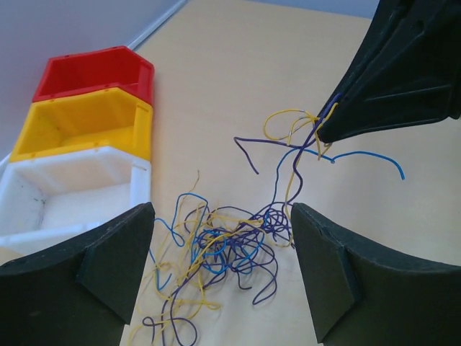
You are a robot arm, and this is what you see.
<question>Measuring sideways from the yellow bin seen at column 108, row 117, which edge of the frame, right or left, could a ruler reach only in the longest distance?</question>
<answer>right</answer>
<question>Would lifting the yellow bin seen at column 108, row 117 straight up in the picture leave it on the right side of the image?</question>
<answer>no</answer>
